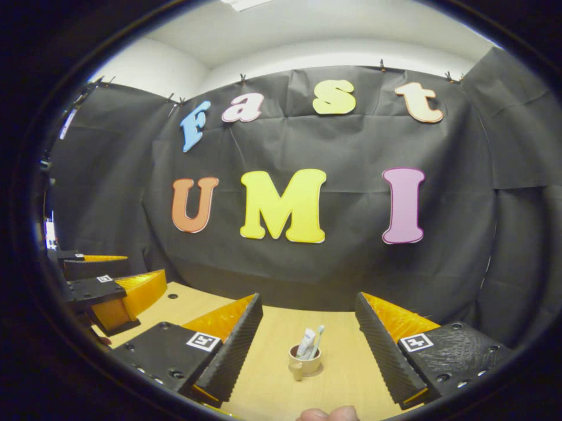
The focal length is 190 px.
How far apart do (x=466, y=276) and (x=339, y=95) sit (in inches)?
42.79

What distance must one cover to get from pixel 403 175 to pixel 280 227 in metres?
0.518

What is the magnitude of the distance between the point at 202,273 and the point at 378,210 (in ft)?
2.679

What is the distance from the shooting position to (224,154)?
0.855 m

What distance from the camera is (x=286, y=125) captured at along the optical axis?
30.83 inches

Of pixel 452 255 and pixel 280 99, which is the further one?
pixel 280 99

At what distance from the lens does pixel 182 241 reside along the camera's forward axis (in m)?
0.858

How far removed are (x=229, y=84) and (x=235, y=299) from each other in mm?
1387

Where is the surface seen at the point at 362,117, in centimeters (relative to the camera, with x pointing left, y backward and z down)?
(-33.1, -66.5, -46.5)

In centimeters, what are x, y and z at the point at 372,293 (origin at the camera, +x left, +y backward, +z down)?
(-33.8, -59.9, 36.8)

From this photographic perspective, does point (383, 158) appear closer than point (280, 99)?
Yes

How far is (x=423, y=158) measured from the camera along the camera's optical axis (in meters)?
0.542

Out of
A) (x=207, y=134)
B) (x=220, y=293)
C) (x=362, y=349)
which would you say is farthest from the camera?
(x=207, y=134)

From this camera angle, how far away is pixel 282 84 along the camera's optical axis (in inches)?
31.55

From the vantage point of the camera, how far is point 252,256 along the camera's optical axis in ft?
2.439

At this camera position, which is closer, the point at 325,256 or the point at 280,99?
the point at 325,256

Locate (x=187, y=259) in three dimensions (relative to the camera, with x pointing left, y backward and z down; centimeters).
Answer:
(48.2, -83.5, 26.7)

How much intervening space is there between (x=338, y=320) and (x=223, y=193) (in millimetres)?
758

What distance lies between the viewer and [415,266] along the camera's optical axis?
53.8cm

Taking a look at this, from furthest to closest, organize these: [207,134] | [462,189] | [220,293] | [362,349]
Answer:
[207,134] → [220,293] → [462,189] → [362,349]

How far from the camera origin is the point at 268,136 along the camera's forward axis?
799 millimetres

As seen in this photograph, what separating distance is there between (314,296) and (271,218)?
1.283 feet

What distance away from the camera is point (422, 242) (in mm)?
533
